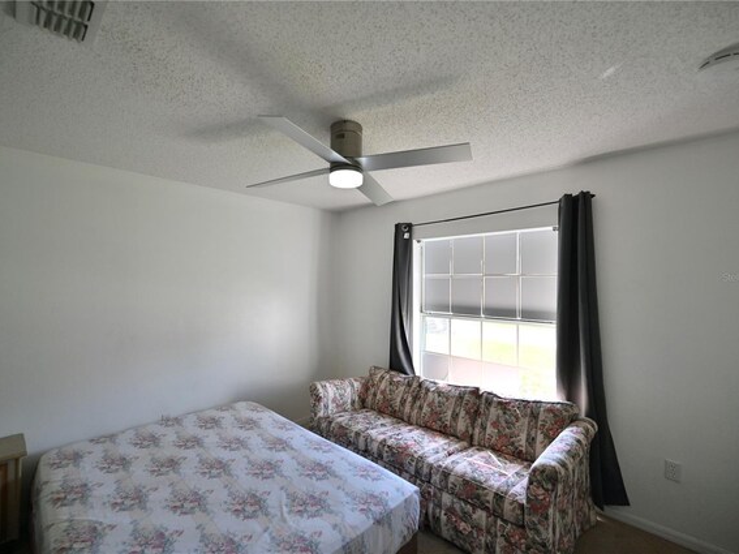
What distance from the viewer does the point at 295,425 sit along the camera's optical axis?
2.51m

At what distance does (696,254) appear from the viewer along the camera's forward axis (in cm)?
216

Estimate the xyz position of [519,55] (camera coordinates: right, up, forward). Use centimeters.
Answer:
(59, 88, 136)

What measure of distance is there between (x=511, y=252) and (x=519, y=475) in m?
1.72

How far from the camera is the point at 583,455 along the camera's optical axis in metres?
2.01

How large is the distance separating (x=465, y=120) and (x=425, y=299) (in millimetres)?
2033

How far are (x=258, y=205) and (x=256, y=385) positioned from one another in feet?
6.19

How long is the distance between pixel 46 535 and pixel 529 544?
7.39ft

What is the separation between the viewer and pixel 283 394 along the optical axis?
3.63 metres

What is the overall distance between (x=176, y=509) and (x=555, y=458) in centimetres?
192

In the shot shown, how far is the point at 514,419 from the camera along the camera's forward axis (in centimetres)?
244

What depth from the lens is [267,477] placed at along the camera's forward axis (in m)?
1.81

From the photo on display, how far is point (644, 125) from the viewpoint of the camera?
1.97m

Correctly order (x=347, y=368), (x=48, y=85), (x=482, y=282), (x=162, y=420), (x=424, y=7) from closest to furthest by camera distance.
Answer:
1. (x=424, y=7)
2. (x=48, y=85)
3. (x=162, y=420)
4. (x=482, y=282)
5. (x=347, y=368)

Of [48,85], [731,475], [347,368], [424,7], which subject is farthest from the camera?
[347,368]

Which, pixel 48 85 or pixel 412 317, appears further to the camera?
pixel 412 317

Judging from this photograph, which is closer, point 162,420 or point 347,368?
point 162,420

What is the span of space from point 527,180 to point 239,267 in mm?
2758

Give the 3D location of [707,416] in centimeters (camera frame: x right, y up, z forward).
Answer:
(201, -84, 211)

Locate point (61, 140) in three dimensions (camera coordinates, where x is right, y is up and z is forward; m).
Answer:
(-1.98, 0.88, 2.02)

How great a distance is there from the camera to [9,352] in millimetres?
2097

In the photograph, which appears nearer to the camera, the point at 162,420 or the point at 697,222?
the point at 697,222

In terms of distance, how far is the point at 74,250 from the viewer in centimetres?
237
